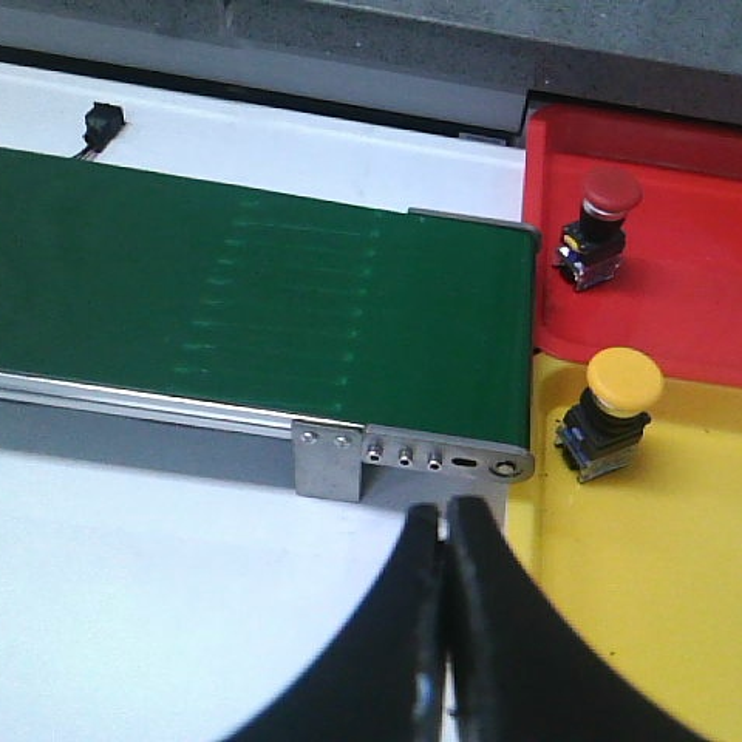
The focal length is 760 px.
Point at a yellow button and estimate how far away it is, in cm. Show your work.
Location: (623, 374)
Edges: (588, 382), (662, 382)
Span in pixels = 662 - 588 = 74 px
Physical span ≈ 3.6 cm
Distance = focal length * physical span / span in pixels = 760 * 3.6 / 74 = 37.0 cm
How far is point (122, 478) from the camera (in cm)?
39.7
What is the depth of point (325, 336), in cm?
37.9
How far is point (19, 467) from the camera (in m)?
0.394
